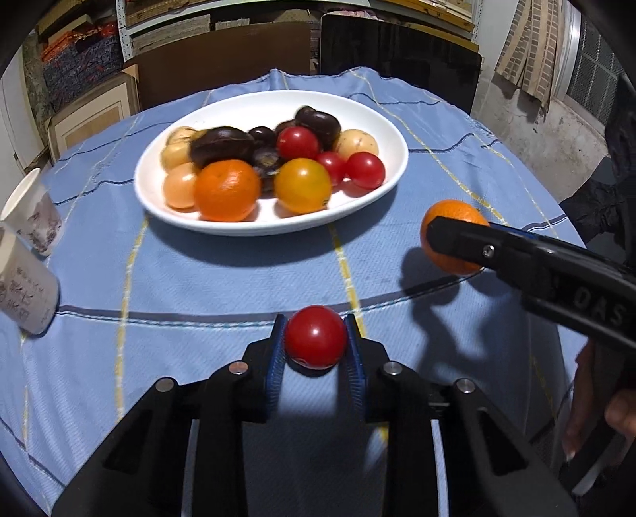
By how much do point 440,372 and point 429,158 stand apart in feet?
0.78

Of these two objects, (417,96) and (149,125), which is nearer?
(149,125)

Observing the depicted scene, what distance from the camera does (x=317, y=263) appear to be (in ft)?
0.53

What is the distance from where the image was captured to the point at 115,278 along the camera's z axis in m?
0.14

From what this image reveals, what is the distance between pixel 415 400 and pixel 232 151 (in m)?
0.16

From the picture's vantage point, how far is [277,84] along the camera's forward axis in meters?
0.35

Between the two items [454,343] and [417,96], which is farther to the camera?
[417,96]

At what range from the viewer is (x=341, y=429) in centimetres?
10.5

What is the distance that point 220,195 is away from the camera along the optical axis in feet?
0.46

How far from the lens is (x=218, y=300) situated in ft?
0.46

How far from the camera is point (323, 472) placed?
0.09m

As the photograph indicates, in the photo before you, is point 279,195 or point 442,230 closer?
point 442,230

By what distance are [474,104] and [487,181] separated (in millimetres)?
1571

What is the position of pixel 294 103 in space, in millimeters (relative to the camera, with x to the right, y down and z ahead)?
(-26, -206, 269)

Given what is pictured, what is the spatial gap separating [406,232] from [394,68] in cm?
247.4

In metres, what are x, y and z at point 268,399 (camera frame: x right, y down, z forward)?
(-0.015, 0.045, 0.070)

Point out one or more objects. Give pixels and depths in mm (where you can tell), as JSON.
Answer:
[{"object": "white oval plate", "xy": [357, 198]}, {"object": "red cherry tomato", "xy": [316, 336], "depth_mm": 100}, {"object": "paper cup", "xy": [30, 211]}, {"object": "mandarin", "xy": [454, 209], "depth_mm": 115}]

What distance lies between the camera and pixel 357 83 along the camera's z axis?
0.37 meters
